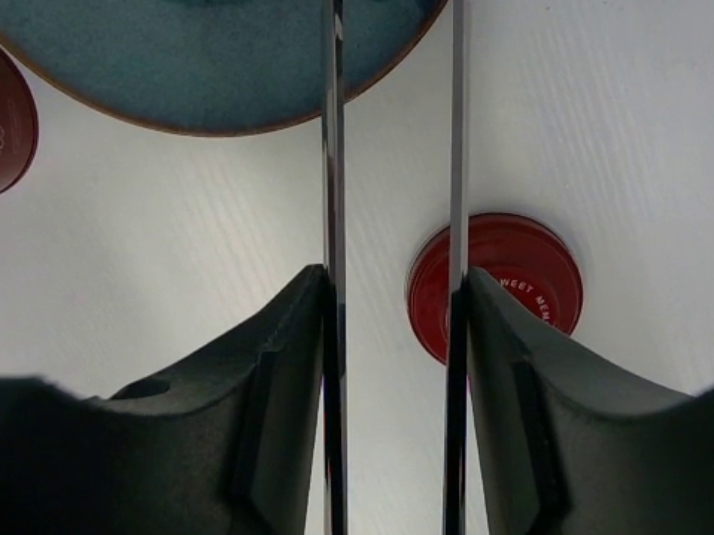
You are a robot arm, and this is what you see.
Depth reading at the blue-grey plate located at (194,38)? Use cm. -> about 24.0 cm
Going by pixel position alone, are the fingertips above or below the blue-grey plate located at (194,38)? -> below
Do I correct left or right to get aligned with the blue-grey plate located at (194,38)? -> left
